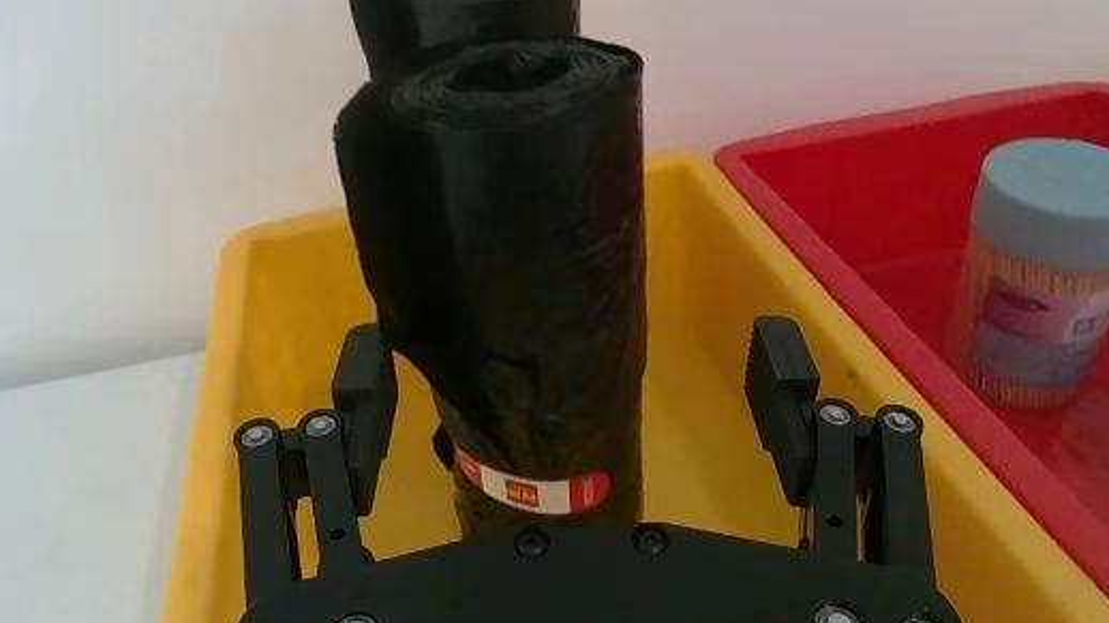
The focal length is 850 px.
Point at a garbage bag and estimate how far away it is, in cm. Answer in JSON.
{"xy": [506, 238], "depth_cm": 14.6}
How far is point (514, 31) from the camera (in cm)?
20.0
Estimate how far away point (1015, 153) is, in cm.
28.0
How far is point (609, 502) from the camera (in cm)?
19.0
